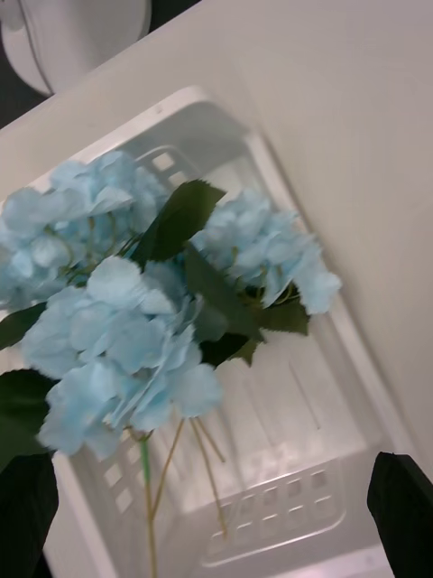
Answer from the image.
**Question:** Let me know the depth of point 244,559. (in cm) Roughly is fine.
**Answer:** 28 centimetres, roughly.

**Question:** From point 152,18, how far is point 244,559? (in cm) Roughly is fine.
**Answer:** ~56 centimetres

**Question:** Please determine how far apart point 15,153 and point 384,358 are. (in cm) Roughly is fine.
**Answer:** Close to 49 centimetres.

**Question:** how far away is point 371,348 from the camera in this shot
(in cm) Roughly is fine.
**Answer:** 35 centimetres.

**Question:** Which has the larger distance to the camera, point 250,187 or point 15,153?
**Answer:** Point 15,153 sits farther back.

